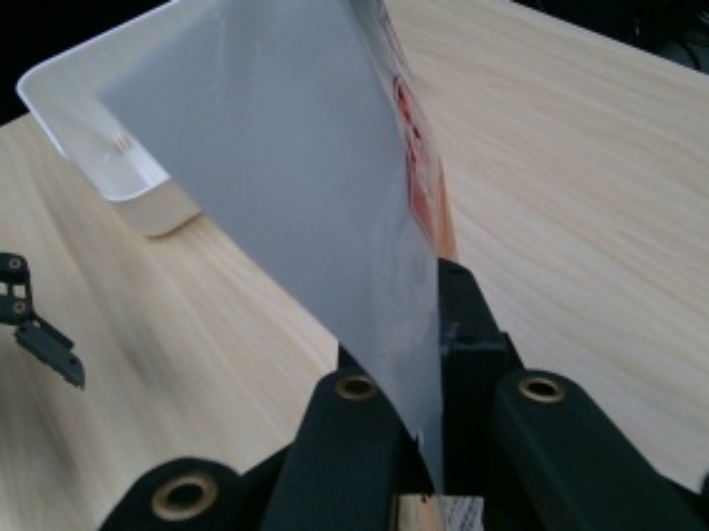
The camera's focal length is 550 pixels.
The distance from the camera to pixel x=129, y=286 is 0.381 m.
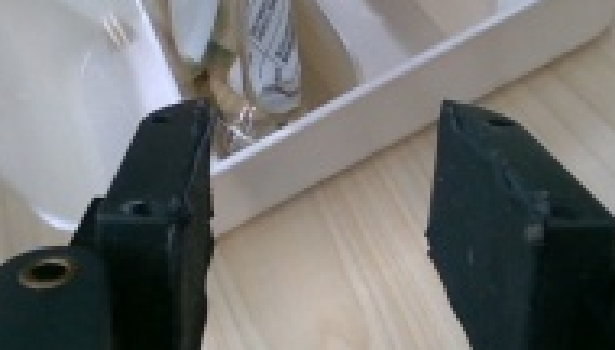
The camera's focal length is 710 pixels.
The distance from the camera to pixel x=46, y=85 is 0.297 m.
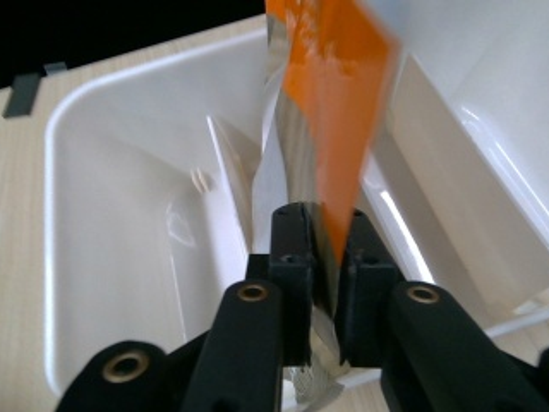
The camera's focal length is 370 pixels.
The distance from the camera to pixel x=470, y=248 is 0.184 m.
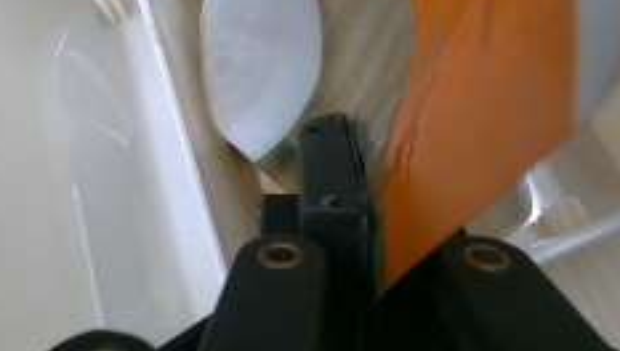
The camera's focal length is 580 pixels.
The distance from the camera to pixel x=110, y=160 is 0.186 m.
